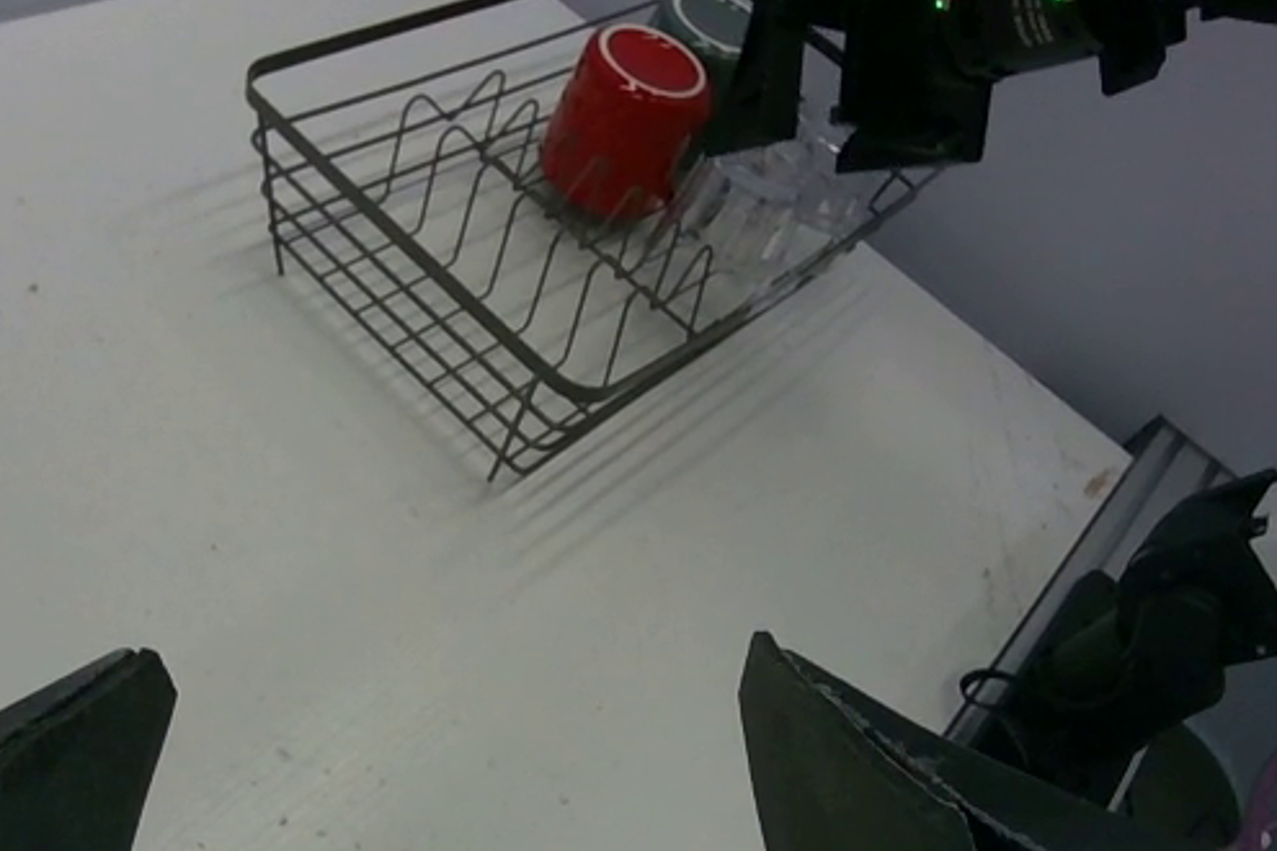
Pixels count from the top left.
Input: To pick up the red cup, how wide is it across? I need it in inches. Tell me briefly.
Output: I'd say 3.1 inches.
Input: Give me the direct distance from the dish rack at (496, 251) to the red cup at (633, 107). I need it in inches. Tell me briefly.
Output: Looks like 4.6 inches.
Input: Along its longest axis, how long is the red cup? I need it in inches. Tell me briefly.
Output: About 4.6 inches, I think.
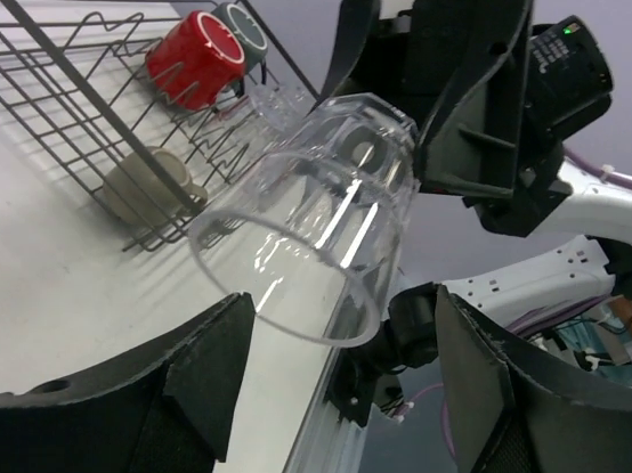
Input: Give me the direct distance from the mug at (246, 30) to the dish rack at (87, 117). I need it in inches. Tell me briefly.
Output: Looks like 10.3 inches.
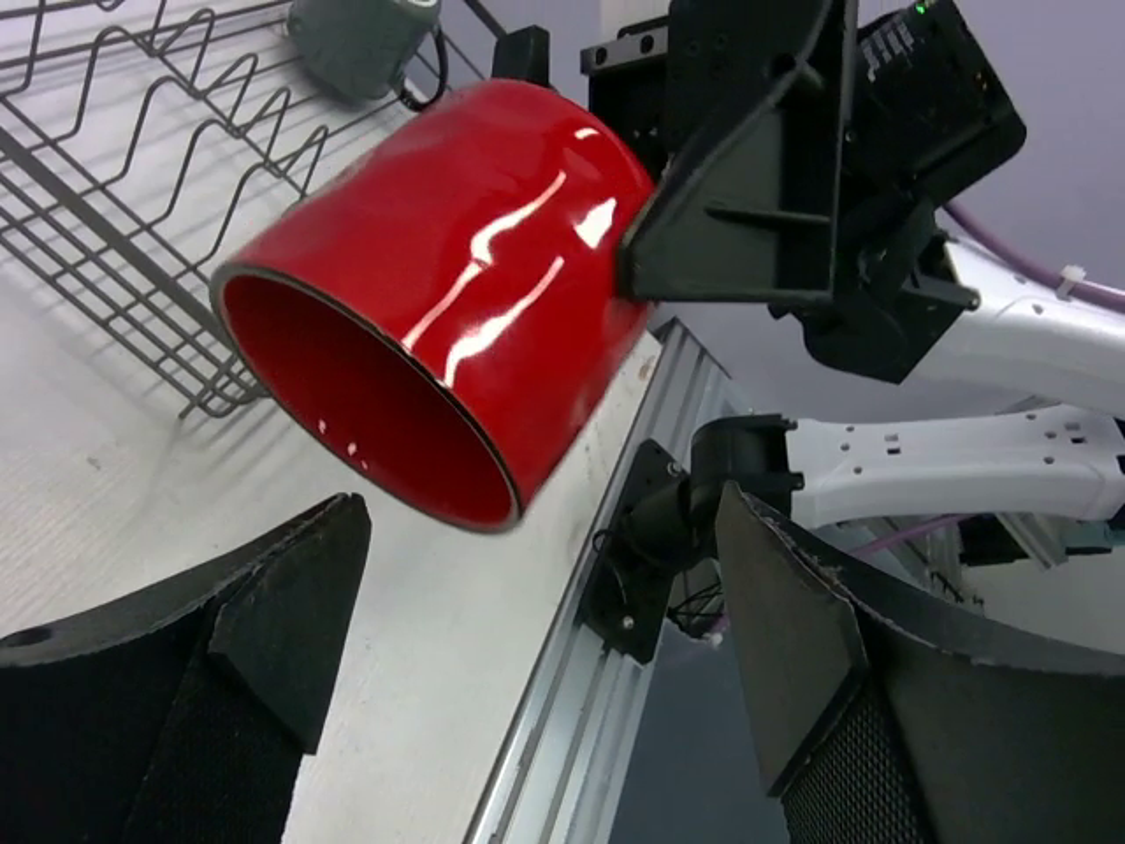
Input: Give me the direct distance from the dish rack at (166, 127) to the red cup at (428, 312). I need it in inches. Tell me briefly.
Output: Looks like 16.1 inches.
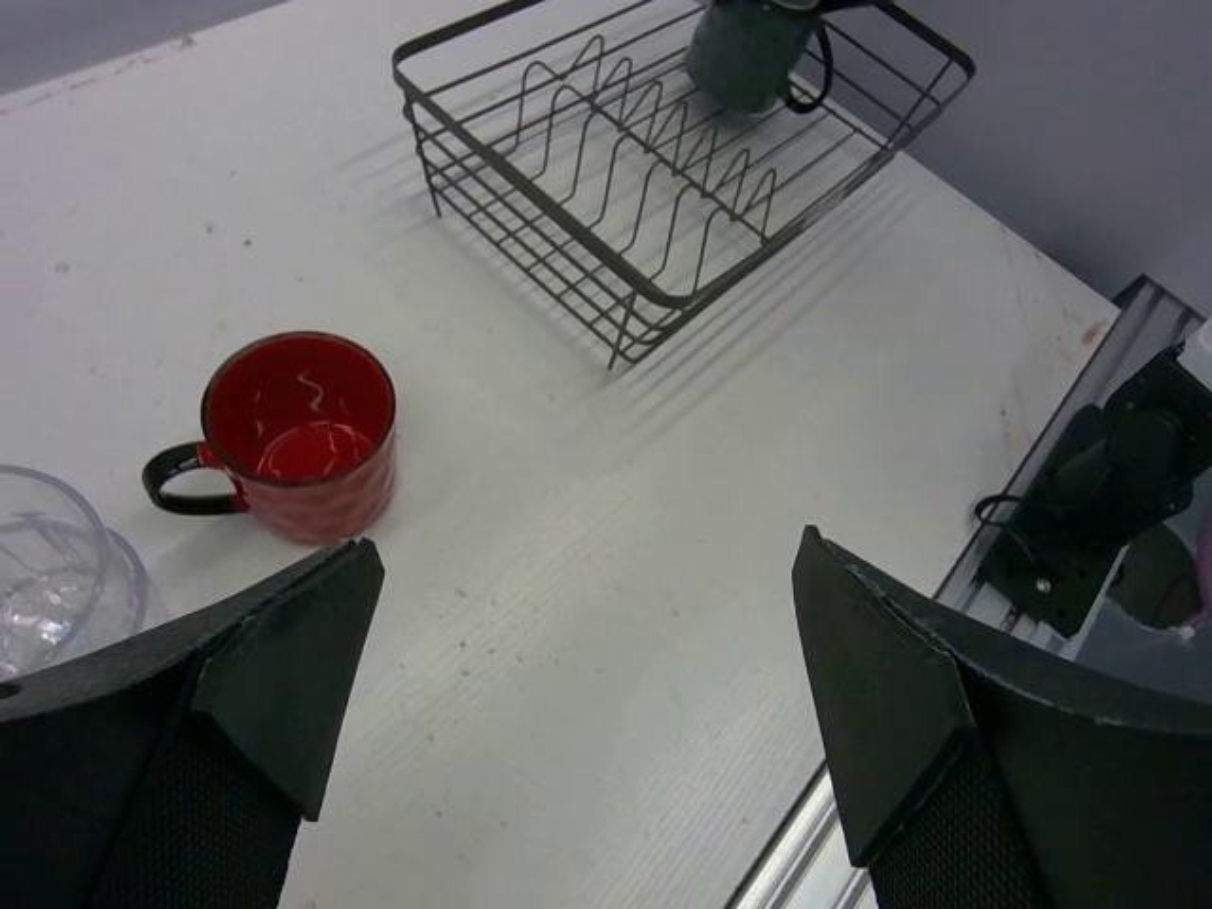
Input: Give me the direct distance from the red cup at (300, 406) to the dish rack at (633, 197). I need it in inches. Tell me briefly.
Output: Looks like 12.4 inches.
